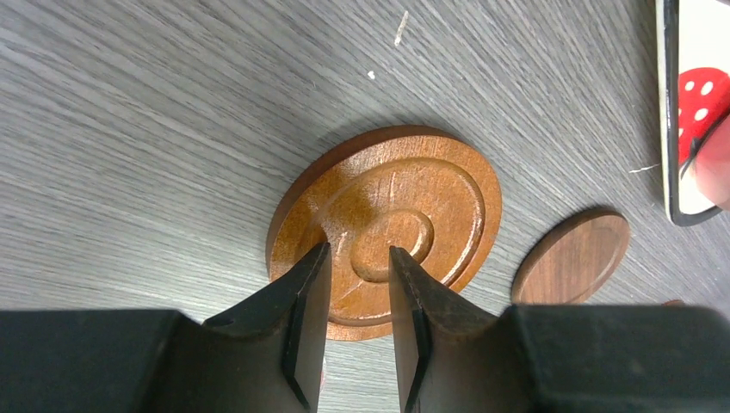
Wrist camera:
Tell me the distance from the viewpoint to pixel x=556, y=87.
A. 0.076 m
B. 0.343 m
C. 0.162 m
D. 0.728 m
C

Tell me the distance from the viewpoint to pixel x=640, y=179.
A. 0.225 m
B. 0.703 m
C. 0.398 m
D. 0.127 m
A

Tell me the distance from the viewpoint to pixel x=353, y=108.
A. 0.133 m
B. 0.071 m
A

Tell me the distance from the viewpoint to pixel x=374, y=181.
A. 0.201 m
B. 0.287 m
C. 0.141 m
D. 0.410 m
C

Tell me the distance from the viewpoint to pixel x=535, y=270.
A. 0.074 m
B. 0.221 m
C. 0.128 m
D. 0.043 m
B

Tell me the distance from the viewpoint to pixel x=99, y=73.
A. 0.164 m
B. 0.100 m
B

